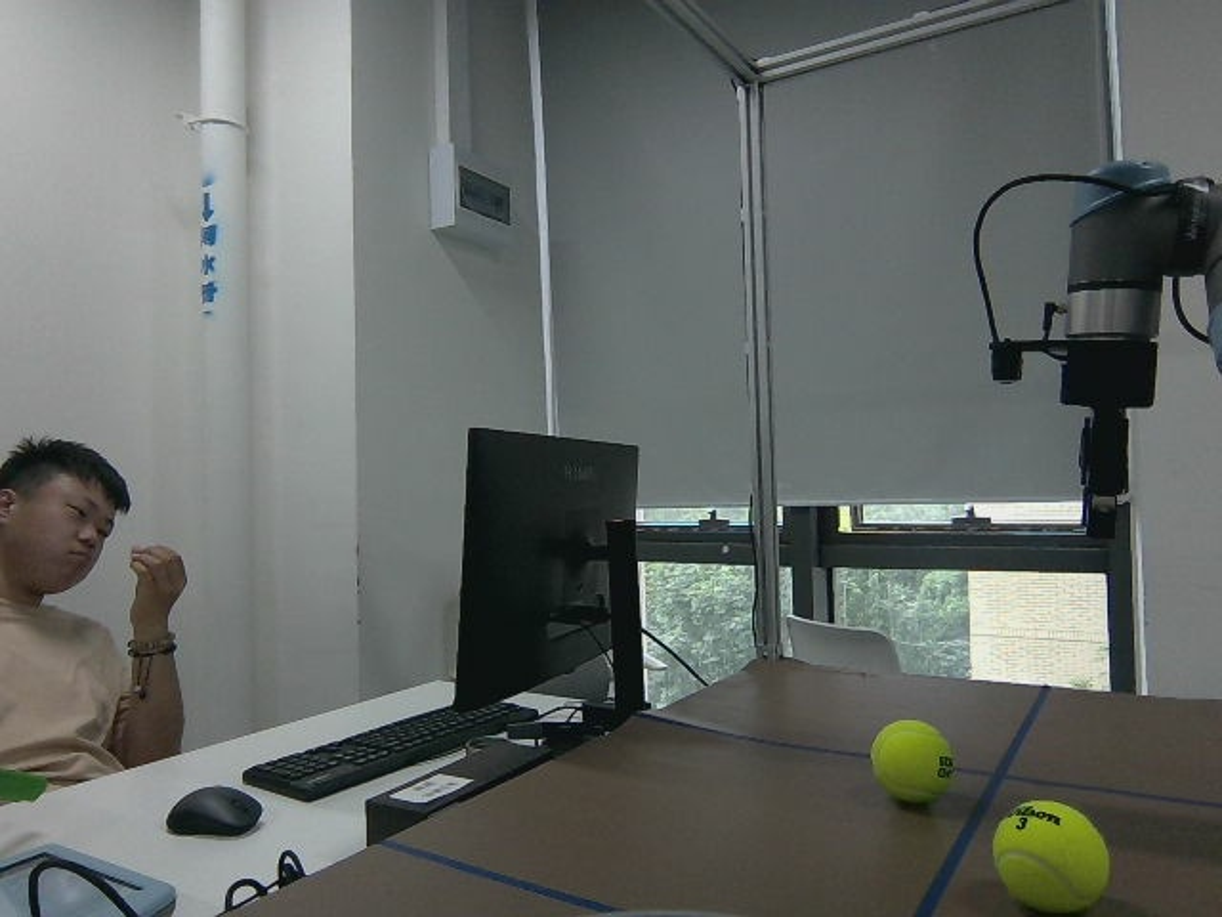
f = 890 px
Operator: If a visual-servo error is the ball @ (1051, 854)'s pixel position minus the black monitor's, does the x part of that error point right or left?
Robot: right
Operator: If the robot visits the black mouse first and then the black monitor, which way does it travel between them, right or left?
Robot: right
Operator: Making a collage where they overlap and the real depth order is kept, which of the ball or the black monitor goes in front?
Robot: the ball
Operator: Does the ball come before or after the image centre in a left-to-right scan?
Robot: after
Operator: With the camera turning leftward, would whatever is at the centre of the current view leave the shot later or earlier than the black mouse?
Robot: earlier
